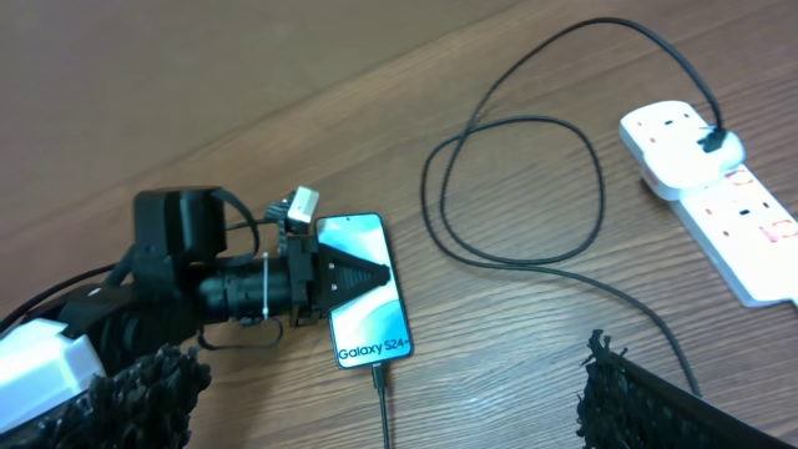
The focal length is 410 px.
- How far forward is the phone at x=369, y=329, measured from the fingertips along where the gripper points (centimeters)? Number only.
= 24.5
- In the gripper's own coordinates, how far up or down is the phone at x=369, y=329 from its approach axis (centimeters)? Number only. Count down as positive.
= 18.9
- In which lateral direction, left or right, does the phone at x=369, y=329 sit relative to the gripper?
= left
